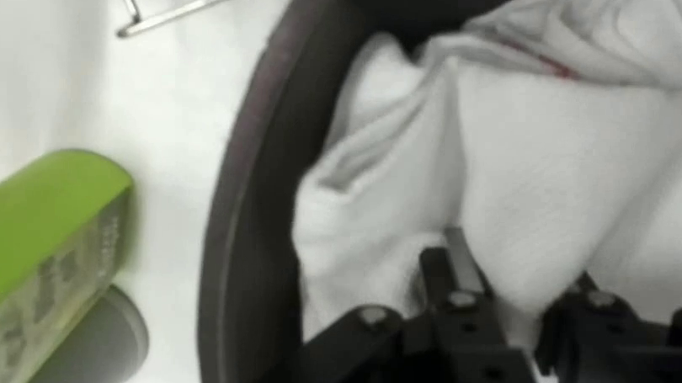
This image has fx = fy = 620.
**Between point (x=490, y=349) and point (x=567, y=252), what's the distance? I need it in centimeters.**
4.6

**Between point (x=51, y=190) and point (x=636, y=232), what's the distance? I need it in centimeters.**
15.4

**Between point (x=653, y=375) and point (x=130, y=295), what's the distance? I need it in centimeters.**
16.6

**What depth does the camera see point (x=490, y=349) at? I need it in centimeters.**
10.3

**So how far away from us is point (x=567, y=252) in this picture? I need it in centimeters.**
13.8

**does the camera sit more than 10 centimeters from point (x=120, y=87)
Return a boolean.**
True

